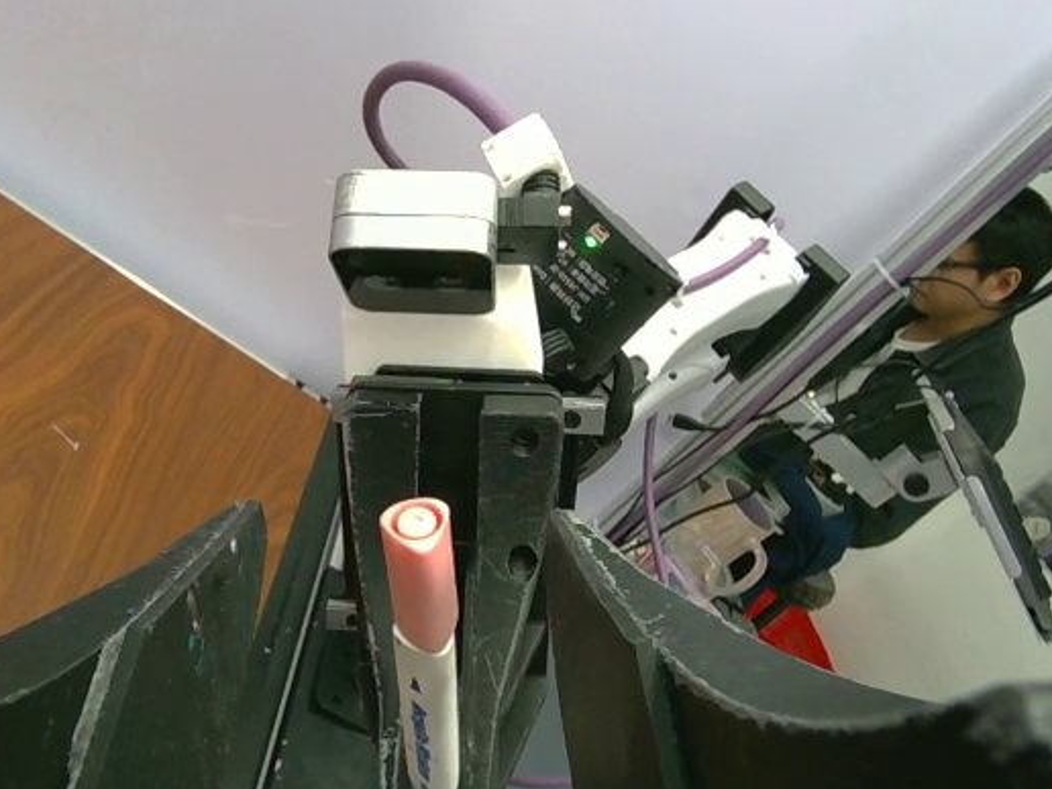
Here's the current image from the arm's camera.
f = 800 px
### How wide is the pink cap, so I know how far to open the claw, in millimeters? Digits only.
12

